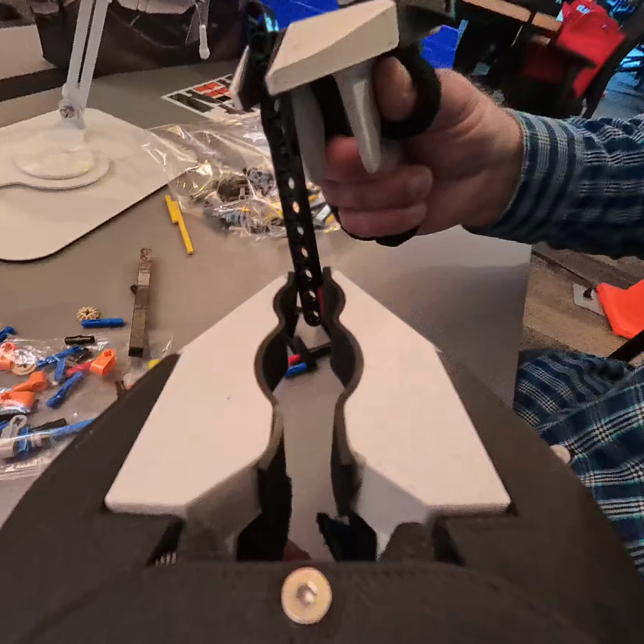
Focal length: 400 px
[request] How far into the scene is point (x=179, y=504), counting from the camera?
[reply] 63 millimetres
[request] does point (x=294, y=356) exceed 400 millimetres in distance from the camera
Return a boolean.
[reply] False
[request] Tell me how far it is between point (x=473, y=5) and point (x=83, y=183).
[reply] 1801 millimetres
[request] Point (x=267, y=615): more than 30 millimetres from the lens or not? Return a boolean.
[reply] True
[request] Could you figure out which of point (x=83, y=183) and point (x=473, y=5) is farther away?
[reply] Point (x=473, y=5)
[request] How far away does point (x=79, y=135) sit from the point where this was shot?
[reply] 388 millimetres
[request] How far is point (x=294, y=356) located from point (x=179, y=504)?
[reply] 213 millimetres
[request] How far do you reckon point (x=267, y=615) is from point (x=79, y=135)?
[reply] 468 millimetres
